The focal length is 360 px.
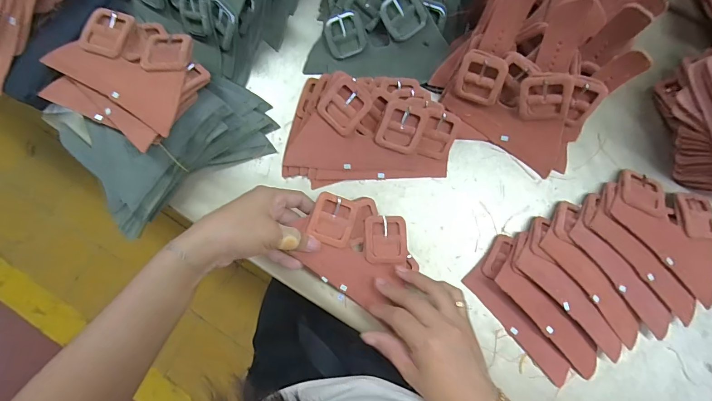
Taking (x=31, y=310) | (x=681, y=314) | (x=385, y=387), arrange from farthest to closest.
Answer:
(x=31, y=310)
(x=681, y=314)
(x=385, y=387)

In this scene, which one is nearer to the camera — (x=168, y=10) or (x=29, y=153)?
(x=168, y=10)

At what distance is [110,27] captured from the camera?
0.39 m

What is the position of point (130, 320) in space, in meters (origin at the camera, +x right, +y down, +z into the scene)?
(-0.178, 0.095, 0.285)

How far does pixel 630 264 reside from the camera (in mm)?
380

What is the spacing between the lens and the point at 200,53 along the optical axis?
1.397ft

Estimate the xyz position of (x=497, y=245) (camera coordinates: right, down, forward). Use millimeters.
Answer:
(160, 51, 408)

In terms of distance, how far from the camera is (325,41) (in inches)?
17.13

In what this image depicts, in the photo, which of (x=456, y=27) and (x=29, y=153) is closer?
(x=456, y=27)

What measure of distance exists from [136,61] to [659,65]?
59.9 centimetres

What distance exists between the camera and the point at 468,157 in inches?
16.77

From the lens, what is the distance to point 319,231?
37.5 centimetres

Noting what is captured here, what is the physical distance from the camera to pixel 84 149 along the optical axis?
0.43 metres

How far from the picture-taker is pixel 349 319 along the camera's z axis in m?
0.41

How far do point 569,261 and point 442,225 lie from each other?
0.14m

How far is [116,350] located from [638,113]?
583mm

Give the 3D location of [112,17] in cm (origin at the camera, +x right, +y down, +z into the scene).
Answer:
(-26.3, -19.7, 39.1)

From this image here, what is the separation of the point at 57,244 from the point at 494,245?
1.39 meters

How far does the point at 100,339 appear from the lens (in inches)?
10.74

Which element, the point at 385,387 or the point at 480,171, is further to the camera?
the point at 480,171

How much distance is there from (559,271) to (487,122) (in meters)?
0.18

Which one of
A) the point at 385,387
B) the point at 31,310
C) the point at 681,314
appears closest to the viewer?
the point at 385,387

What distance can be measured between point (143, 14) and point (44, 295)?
1.19m
